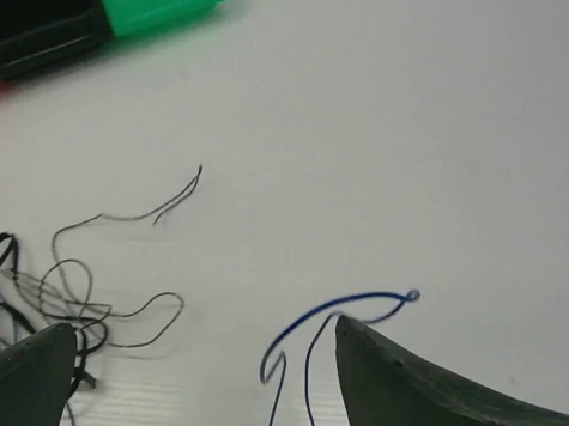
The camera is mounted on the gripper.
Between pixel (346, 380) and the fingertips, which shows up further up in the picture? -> the fingertips
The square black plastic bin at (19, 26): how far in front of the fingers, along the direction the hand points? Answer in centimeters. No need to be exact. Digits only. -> 37
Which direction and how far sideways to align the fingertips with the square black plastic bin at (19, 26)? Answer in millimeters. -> 176 to the left
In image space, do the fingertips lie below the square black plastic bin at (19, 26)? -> yes
